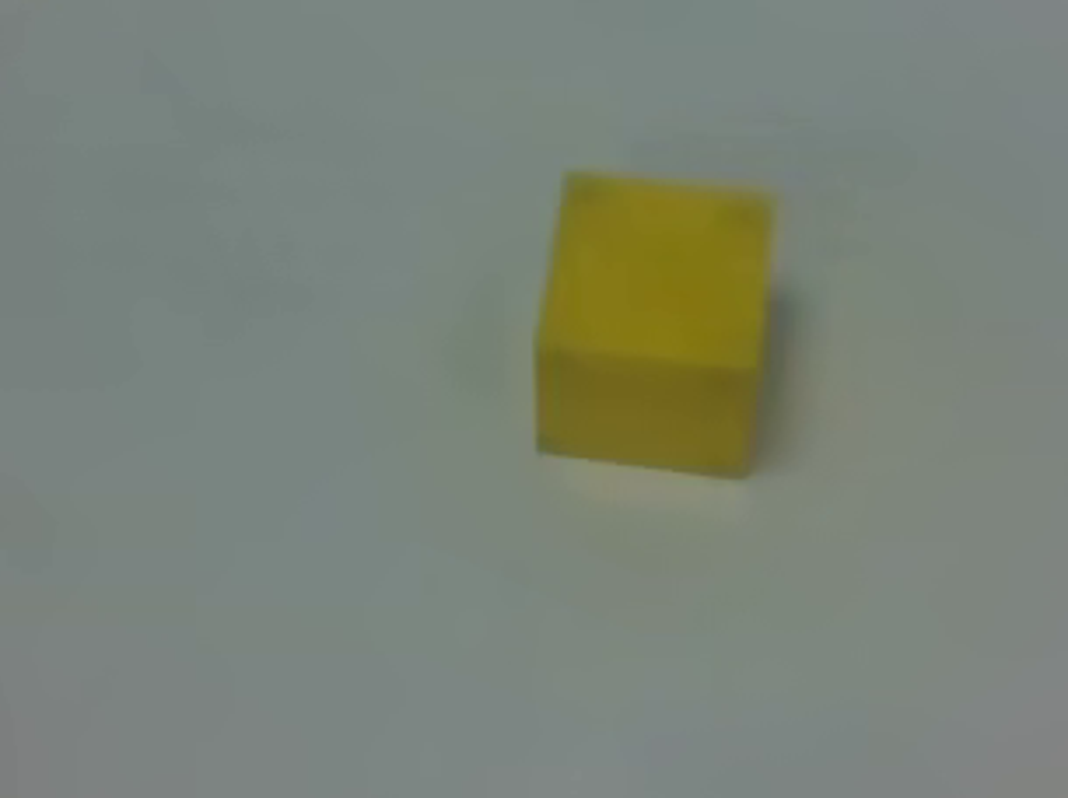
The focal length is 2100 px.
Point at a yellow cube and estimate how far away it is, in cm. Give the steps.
Position in the image: (656, 295)
Edges: (638, 462), (669, 184)
Apparent span = √((669 - 638)² + (462 - 184)²) = 280 px
Physical span ≈ 5.2 cm
Distance from the camera = focal length × physical span / apparent span = 2100 × 5.2 / 280 = 39.0 cm
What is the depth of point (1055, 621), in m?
0.37
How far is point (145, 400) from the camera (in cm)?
40.9
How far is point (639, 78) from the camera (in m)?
0.46
